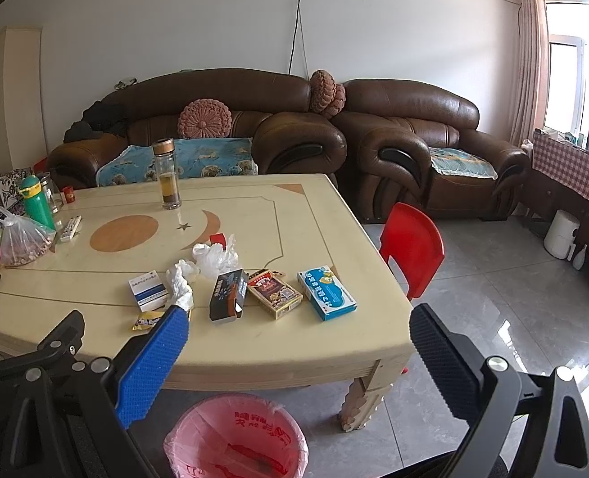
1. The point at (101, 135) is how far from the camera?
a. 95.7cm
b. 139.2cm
b. 139.2cm
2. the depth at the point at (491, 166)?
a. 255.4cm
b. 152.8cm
b. 152.8cm
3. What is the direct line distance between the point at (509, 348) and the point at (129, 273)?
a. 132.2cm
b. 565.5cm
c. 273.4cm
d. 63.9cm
a. 132.2cm
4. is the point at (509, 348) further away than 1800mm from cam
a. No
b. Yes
a. No
